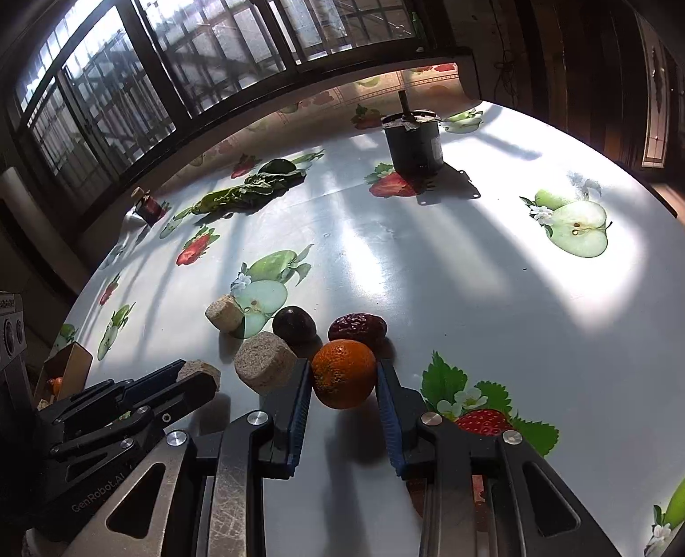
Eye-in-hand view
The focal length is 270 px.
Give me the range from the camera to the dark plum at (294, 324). 15.3 centimetres
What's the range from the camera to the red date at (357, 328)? 14.0 centimetres
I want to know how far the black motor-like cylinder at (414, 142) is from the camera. 23.9 centimetres
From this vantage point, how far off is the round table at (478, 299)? 14.7 centimetres
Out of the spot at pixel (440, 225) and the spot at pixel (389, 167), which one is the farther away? the spot at pixel (389, 167)
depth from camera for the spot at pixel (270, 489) 10.6 centimetres
